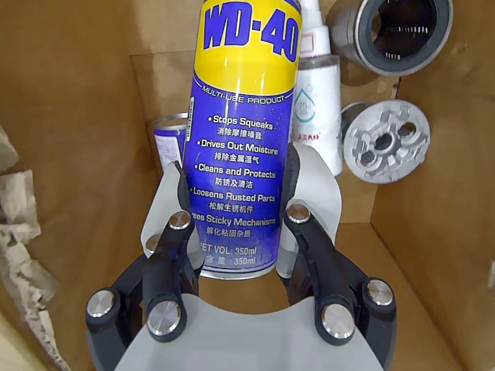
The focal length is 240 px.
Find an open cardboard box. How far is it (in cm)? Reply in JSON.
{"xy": [452, 152], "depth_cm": 13.6}
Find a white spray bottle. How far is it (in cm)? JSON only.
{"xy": [317, 102], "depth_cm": 16.5}
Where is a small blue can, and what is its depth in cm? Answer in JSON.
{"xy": [170, 136], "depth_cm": 17.1}
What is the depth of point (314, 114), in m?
0.17
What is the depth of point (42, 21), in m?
0.11
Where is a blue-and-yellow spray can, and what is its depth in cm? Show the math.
Position in the image: (244, 102)
Endpoints: (189, 104), (290, 116)
Size in the image = sqrt((290 - 189)^2 + (116 - 104)^2) = 102 px
Physical size: about 5.7 cm
Depth = focal length * physical size / size in the image = 240 * 5.7 / 102 = 13.4 cm
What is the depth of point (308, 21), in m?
0.16
